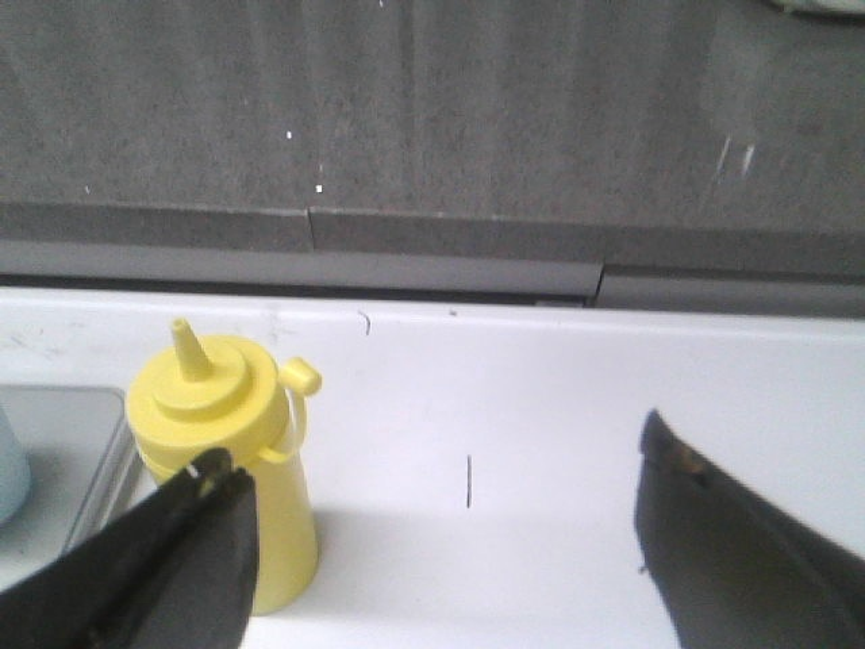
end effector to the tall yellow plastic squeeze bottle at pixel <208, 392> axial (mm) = 131
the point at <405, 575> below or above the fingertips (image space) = below
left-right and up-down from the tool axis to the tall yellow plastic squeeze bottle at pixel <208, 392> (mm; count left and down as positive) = +88, +50
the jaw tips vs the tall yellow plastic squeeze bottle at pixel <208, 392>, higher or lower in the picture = lower
